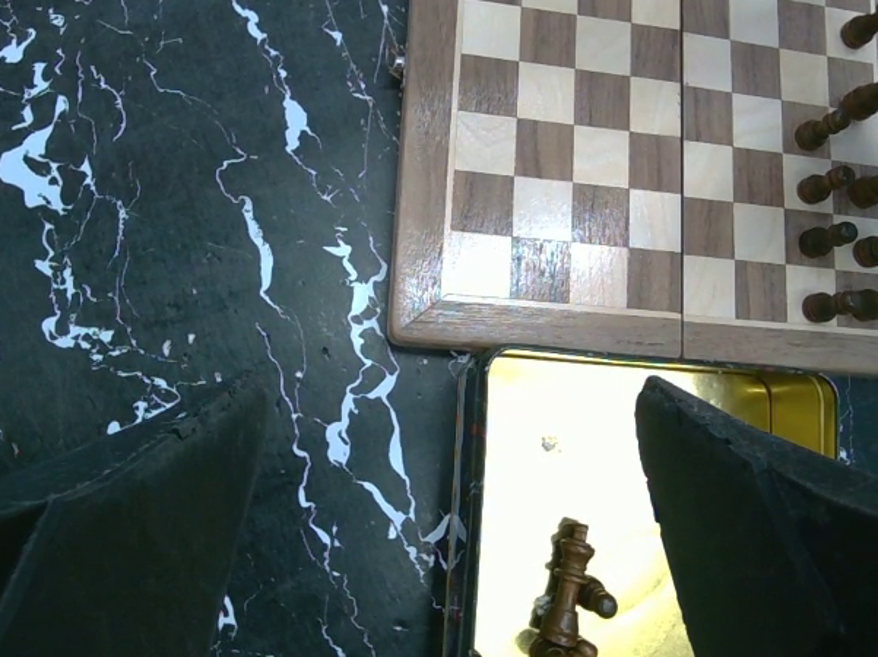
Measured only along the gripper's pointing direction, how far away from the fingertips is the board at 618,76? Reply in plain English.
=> Around 220 millimeters to go.
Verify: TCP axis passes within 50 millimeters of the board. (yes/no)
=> No.
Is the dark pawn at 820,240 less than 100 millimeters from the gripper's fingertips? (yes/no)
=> No.
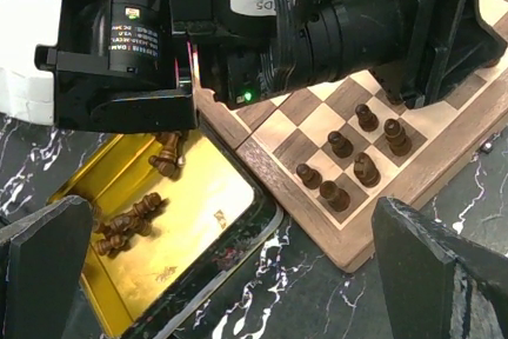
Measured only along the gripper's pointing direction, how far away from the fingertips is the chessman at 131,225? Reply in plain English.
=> Around 169 millimeters to go.
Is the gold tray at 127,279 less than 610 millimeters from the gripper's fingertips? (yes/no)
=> Yes.
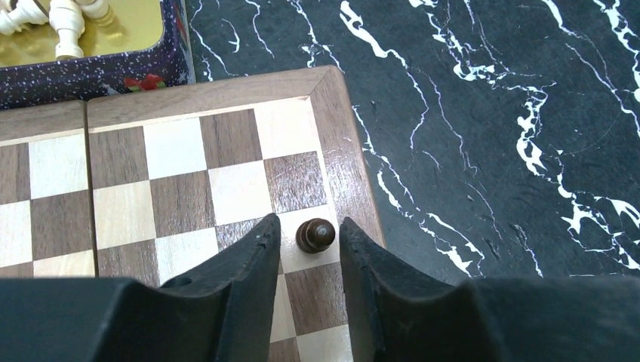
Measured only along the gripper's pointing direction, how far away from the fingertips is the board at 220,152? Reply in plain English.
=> Around 43 millimeters to go.
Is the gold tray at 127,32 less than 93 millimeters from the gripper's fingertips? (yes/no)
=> No.
